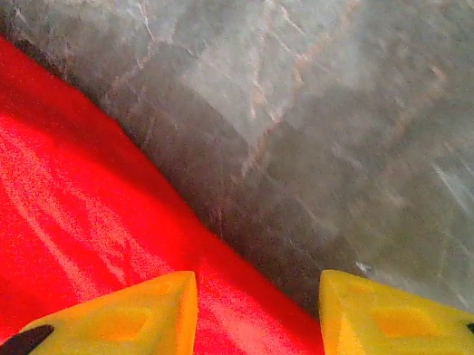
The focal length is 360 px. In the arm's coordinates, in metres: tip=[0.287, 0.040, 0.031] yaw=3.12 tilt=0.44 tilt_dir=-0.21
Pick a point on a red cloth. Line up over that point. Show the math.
Red cloth: at (72, 220)
Spot straight below the gripper: (280, 252)
Offset right in the image ≈ -0.074 m
Offset up in the image ≈ -0.001 m
Image right, in the arm's axes = (cos(yaw), sin(yaw)) = (cos(3.12), sin(3.12)) = (-1.000, 0.022)
Image up, in the arm's axes = (-sin(yaw), cos(yaw)) = (-0.022, -1.000)
Move = offset right · image right + offset up · image up = -0.074 · (-1.000, 0.022) + (-0.001) · (-0.022, -1.000) = (0.074, -0.001) m
New position = tip + move = (0.287, 0.040) + (0.074, -0.001) = (0.361, 0.039) m
Distance to move = √(0.074² + (-0.001)²) = 0.074 m
Lined up to begin with (within 0.02 m)? 0.074 ≥ 0.02, so no
